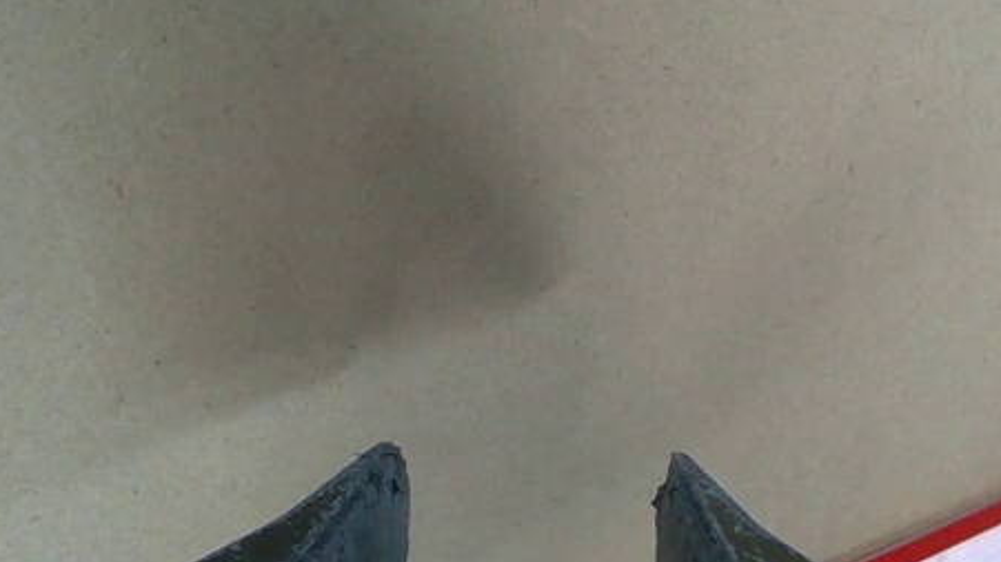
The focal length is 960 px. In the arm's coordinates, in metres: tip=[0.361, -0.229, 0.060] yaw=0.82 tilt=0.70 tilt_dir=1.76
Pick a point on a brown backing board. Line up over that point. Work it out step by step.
Brown backing board: pixel (218, 147)
Spot straight below the gripper: (454, 388)
Error right in the picture ≈ -0.038 m
Error up in the picture ≈ 0.047 m
Picture right, in the arm's axes = (cos(yaw), sin(yaw)) = (cos(0.82), sin(0.82)) = (0.682, 0.731)
Picture up, in the arm's axes = (-sin(yaw), cos(yaw)) = (-0.731, 0.682)
Move = error right · picture right + error up · picture up = -0.038 · (0.682, 0.731) + 0.047 · (-0.731, 0.682) = (-0.060, 0.004) m
Target = tip + move = (0.361, -0.229) + (-0.060, 0.004) = (0.301, -0.225) m
Length of the move = √((-0.060)² + 0.004²) = 0.060 m
Lined up already (within 0.02 m)? 0.060 ≥ 0.02, so no
